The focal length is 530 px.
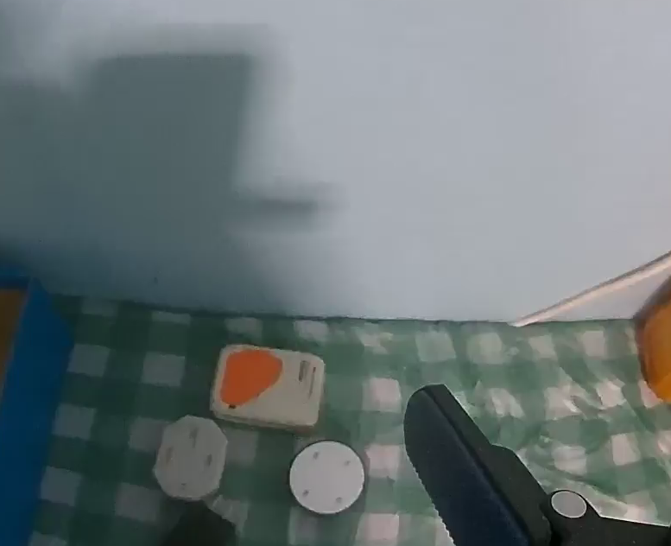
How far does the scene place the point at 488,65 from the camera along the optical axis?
0.883 feet

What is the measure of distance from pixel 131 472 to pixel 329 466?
0.167 m

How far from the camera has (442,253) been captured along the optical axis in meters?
0.426

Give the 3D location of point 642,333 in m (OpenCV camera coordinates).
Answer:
(0.370, 0.073, 0.555)

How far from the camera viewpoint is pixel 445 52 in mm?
262

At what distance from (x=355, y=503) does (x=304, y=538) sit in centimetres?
5.2

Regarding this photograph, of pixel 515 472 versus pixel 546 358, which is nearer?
pixel 515 472

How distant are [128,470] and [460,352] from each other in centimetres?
32.6

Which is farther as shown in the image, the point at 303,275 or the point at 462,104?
the point at 303,275

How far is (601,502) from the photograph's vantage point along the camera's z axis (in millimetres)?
446

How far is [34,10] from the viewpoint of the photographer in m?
0.217

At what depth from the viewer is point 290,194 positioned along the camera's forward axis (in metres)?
0.358

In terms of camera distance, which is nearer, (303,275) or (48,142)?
(48,142)

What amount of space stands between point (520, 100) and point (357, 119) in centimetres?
9.9

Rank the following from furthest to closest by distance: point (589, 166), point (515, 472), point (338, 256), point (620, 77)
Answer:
point (338, 256) > point (589, 166) > point (620, 77) > point (515, 472)

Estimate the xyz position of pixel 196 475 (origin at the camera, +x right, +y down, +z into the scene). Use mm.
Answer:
(-105, 165, 400)

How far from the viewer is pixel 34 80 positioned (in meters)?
0.256

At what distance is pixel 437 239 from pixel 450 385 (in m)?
0.160

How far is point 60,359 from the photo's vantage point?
43.1 cm

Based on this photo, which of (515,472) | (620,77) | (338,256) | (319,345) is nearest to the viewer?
(515,472)

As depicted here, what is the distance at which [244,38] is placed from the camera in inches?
9.82

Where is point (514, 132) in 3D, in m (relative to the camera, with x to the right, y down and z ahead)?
(0.115, -0.083, 0.313)

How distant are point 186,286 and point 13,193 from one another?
175 mm
